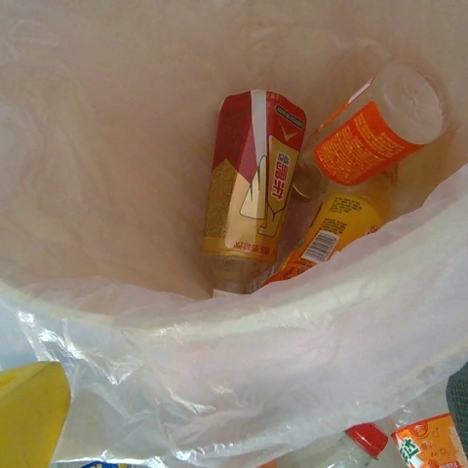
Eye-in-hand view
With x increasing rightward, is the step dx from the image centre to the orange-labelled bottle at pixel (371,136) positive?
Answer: Yes
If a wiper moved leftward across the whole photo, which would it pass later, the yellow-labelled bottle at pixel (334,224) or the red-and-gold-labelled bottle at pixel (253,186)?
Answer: The red-and-gold-labelled bottle
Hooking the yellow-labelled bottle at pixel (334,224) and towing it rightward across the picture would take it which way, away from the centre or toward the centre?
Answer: Away from the centre
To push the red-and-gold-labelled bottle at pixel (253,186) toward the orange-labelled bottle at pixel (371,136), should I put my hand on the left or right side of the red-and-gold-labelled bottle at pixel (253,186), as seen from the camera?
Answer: Left
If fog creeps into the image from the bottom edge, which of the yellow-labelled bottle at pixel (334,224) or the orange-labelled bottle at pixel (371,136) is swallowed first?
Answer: The yellow-labelled bottle
